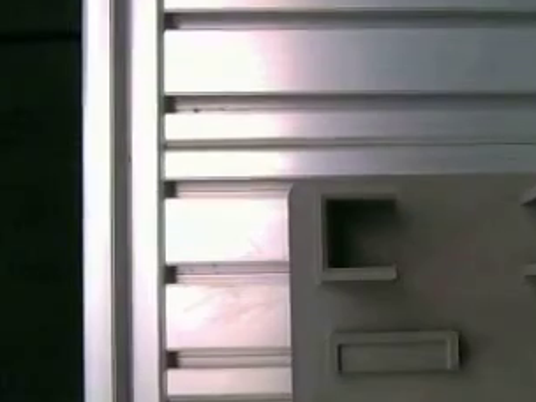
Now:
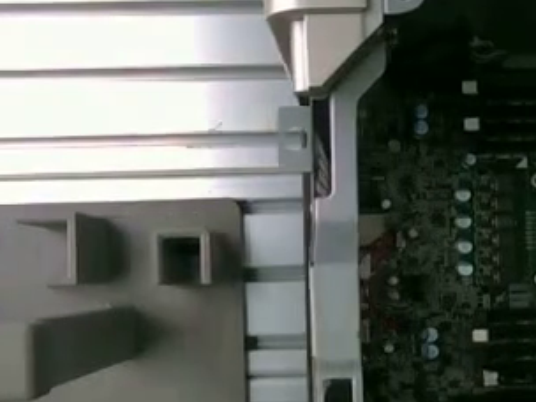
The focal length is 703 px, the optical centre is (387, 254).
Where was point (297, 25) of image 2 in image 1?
out of view
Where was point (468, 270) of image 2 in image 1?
out of view
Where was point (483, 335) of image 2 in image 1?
out of view
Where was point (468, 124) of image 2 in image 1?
out of view
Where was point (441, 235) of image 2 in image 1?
out of view
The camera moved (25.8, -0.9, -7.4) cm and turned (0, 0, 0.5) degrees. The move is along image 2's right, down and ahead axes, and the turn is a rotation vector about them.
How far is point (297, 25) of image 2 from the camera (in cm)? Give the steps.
In image 1: out of view, so can't triangulate
Depth ≈ 25.2 cm
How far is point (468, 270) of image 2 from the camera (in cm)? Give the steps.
In image 1: out of view, so can't triangulate
Depth ≈ 38.6 cm
